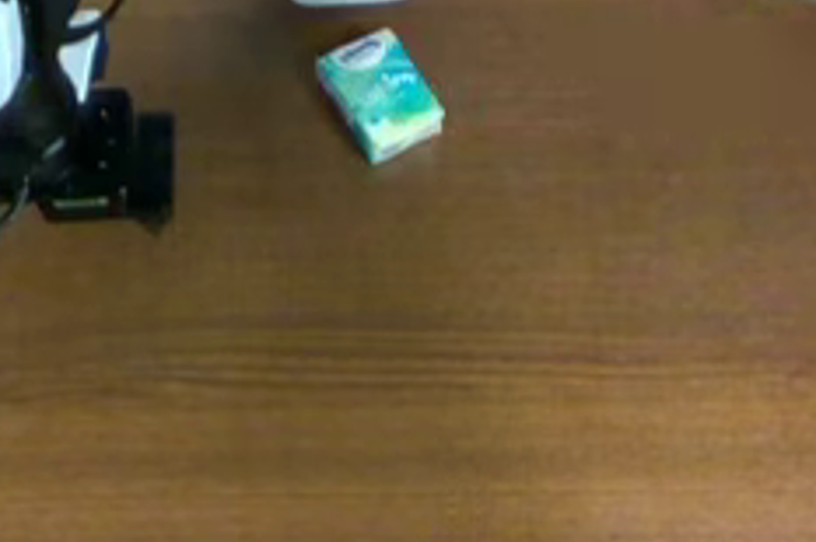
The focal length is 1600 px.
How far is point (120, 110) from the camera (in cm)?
84.8
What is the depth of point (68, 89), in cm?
80.0
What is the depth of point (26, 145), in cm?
79.4
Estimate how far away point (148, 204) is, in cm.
84.5
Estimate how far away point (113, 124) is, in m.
0.845
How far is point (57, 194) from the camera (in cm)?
83.2
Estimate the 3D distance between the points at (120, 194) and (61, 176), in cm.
3.2
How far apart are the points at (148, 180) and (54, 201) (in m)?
0.053
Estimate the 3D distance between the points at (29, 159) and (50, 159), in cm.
1.2
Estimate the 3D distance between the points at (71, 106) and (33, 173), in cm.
4.0
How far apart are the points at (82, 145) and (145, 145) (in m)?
0.043
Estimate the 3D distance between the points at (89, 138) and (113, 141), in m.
0.014
